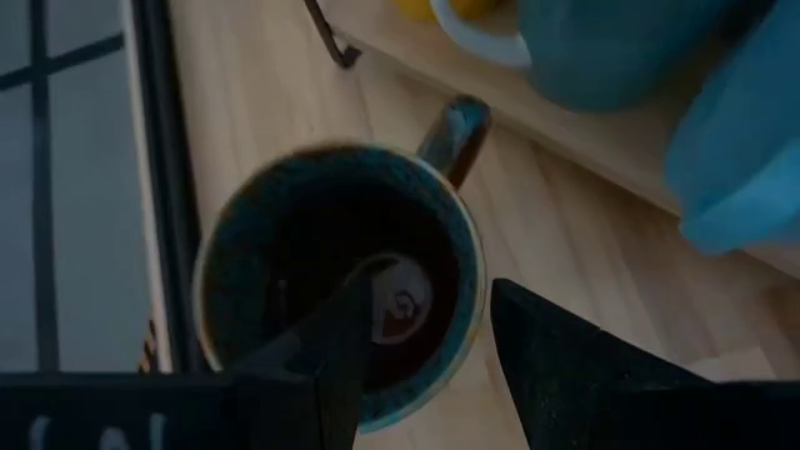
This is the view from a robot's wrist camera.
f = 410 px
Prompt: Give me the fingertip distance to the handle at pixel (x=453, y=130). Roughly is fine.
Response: 6 cm

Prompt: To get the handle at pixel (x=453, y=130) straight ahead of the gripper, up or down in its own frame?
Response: up

